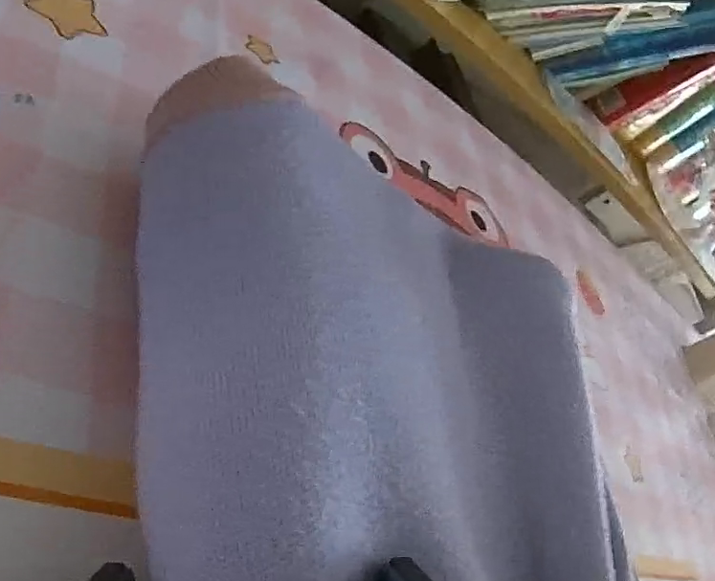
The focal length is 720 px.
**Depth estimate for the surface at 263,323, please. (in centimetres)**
15.7 cm.

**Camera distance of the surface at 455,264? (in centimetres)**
23.8 cm.

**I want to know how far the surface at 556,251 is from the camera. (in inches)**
19.6 in.

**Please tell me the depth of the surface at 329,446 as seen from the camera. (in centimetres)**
14.3 cm.

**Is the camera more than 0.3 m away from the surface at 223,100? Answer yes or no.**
No.

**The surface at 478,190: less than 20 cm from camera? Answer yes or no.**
No.

